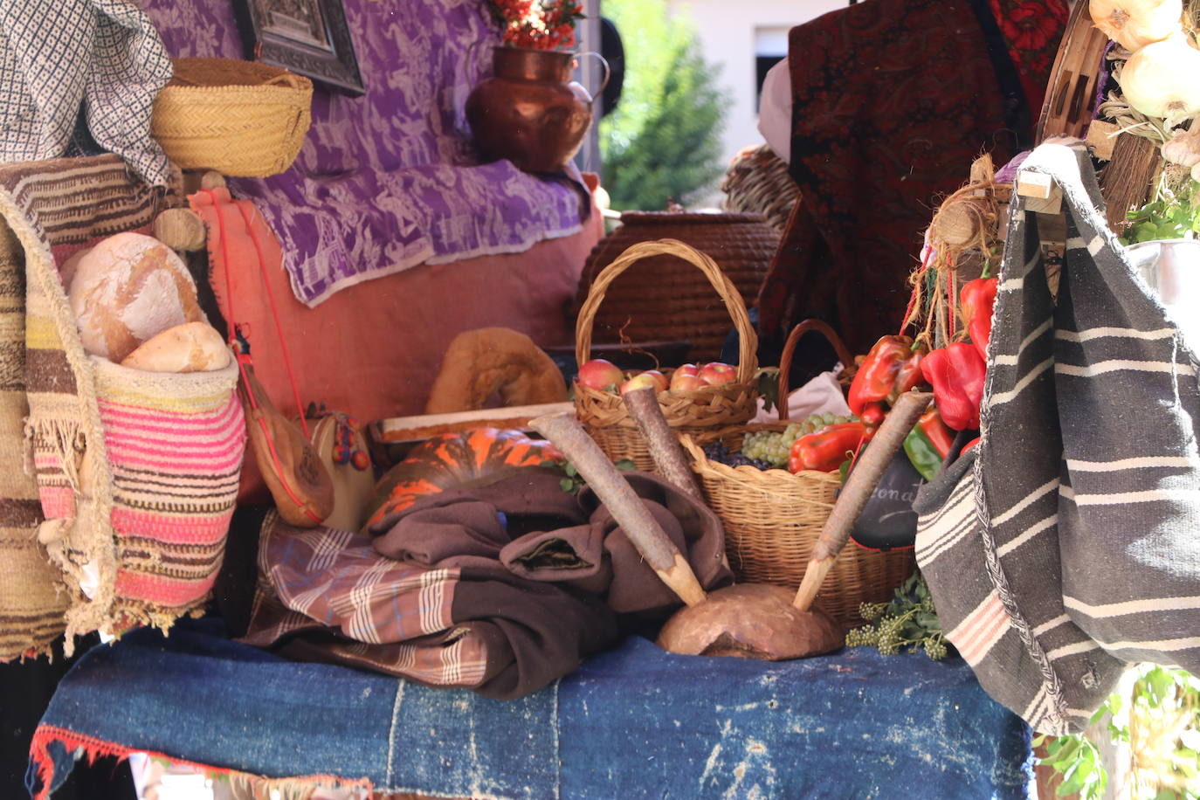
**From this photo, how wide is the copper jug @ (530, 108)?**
28.0 centimetres

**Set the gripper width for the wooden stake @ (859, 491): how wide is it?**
3.4 centimetres

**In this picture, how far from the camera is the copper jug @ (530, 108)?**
395.9 centimetres

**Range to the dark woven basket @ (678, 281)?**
355.6 centimetres

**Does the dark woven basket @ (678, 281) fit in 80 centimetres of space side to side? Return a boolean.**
True

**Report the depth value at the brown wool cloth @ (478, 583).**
222.8 centimetres

